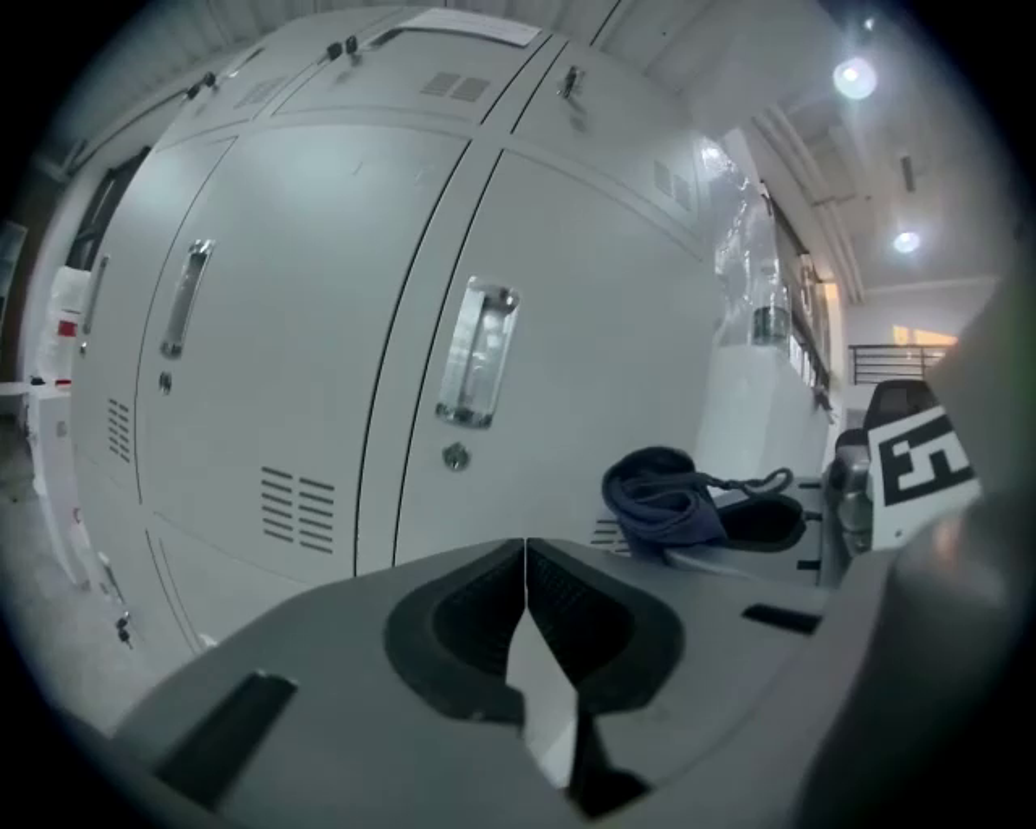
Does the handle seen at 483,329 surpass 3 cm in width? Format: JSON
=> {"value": true}
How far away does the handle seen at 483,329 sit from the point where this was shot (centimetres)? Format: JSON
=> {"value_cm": 17.4}
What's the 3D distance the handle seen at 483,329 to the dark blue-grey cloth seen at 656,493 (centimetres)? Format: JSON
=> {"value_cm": 16.5}
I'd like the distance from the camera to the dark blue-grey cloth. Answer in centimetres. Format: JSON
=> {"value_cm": 14.1}
